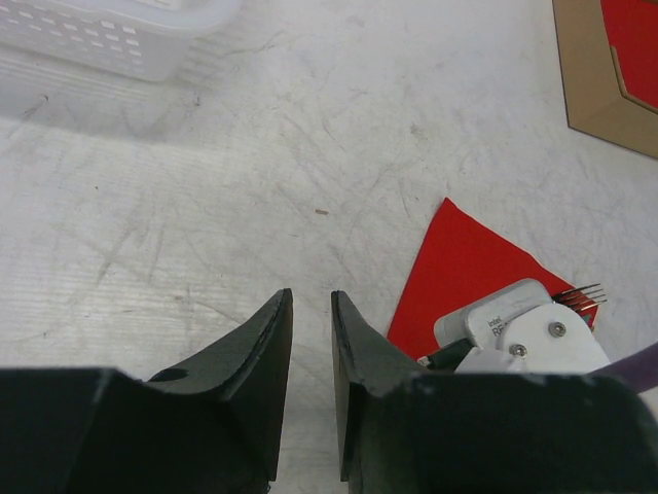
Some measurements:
**Question:** i need the depth for the fork tines at pixel (582, 296)
[centimeters] Roughly is fine.
**Answer:** I'd say 39 cm.

**Question:** Tell me which of the spot at (173, 344) and the spot at (519, 362) sits nearer to the lens.
**Answer:** That's the spot at (519, 362).

**Question:** For the spot at (622, 58) and the spot at (402, 300), how much farther from the camera is the first? [centimeters] Roughly is fine.
**Answer:** My estimate is 14 cm.

**Question:** What is the distance between the camera and the spot at (402, 92)? [centimeters] Roughly is fine.
**Answer:** Somewhere near 38 cm.

